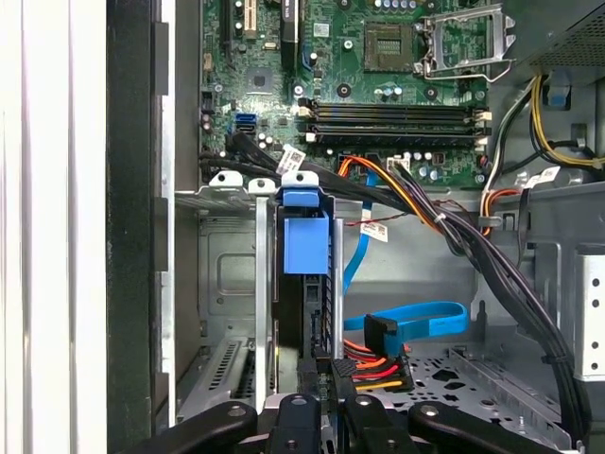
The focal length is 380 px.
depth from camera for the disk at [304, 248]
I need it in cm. 17.6 cm
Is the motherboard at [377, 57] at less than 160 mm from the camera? No
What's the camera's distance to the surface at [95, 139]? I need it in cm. 15.5 cm
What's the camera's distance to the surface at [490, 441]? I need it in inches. 3.6 in
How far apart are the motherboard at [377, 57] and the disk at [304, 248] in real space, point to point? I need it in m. 0.221 m
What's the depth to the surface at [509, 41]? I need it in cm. 29.6 cm
